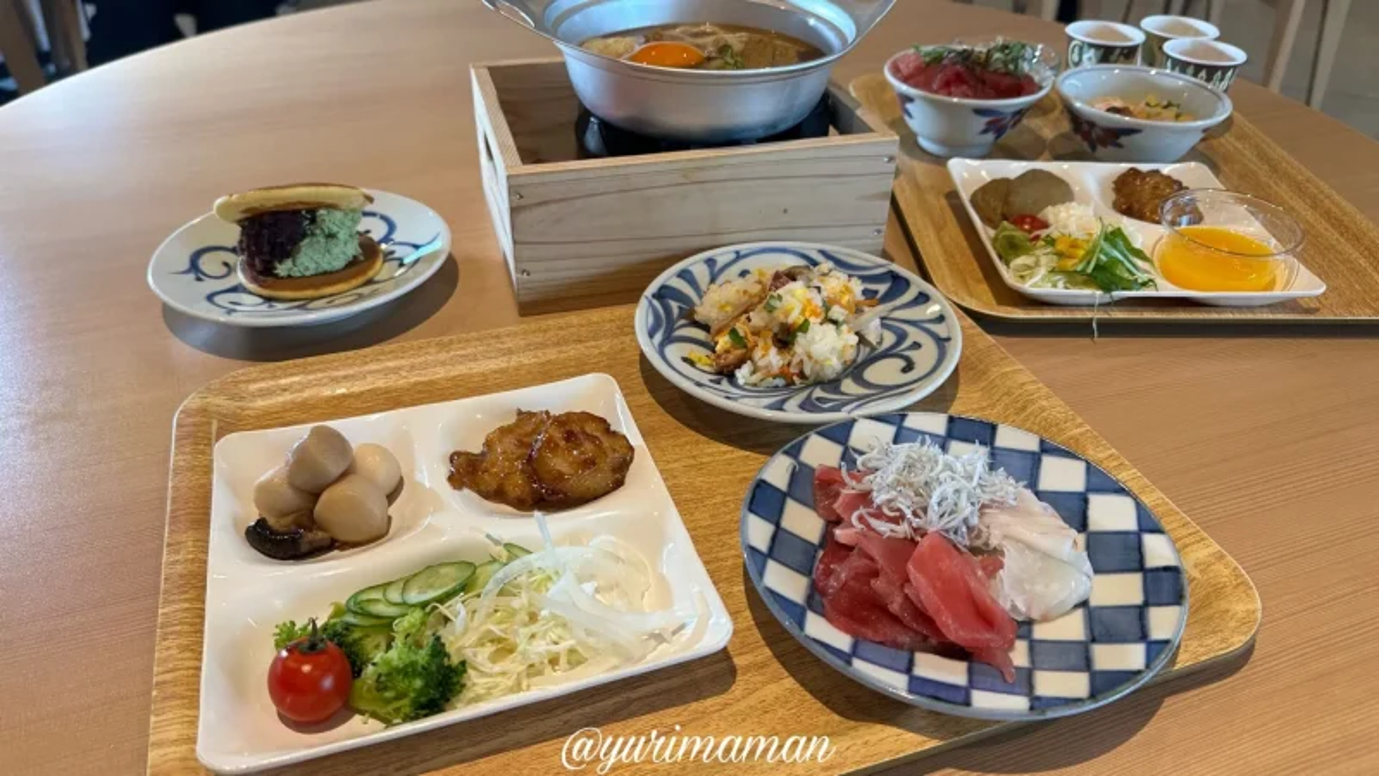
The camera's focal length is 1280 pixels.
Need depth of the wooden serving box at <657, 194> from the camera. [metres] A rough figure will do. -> 0.73m
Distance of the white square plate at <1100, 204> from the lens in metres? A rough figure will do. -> 0.87m
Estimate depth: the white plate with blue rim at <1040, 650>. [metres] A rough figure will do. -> 0.54m
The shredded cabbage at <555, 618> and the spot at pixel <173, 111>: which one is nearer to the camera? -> The shredded cabbage at <555, 618>
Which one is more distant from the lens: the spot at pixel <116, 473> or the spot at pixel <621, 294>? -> The spot at pixel <621, 294>
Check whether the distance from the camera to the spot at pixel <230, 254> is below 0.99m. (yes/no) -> Yes
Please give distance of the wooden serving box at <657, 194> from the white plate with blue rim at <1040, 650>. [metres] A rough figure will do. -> 0.34m
